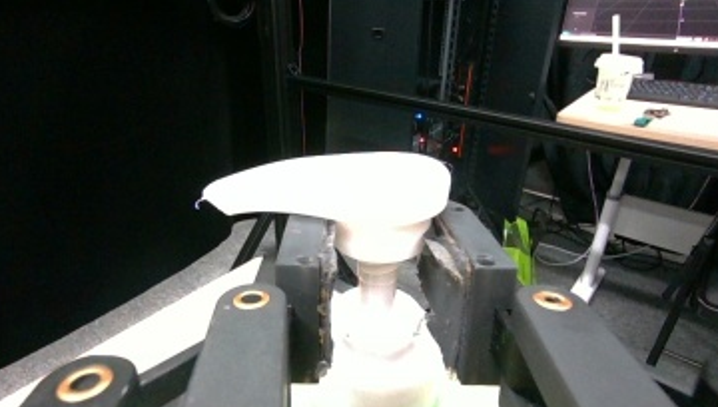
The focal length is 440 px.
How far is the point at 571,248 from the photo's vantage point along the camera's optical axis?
1.902m

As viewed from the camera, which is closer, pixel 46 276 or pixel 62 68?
pixel 62 68

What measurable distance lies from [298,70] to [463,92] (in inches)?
33.89

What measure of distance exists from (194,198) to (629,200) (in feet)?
4.721

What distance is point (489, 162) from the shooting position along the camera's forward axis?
186.1 centimetres

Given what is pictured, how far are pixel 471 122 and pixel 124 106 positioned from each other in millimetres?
901

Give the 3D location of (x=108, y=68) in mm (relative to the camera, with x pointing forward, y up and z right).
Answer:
(1058, 339, -629)

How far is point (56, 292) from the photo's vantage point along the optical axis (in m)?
1.123

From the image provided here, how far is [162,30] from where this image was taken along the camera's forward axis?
1145 millimetres

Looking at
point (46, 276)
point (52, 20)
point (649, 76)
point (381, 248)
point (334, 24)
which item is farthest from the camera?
point (334, 24)

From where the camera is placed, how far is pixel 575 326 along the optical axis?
0.216ft

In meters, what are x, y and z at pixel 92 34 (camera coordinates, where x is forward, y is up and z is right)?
(1.003, 0.403, -0.636)

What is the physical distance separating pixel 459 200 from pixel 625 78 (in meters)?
1.089

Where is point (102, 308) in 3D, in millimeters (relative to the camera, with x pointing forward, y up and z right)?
(1254, -313, -765)

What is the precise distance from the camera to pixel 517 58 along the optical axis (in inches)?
60.88

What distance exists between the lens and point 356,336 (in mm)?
113

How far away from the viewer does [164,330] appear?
558 mm

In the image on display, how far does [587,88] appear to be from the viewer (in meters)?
1.757

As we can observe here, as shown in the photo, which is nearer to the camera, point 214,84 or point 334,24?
point 214,84

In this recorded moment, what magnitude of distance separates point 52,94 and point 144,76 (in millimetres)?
234

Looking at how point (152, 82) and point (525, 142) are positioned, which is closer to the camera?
point (152, 82)

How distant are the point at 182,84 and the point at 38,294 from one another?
0.684 metres

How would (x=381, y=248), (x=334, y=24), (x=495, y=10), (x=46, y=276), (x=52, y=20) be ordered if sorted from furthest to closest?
(x=495, y=10)
(x=334, y=24)
(x=46, y=276)
(x=52, y=20)
(x=381, y=248)
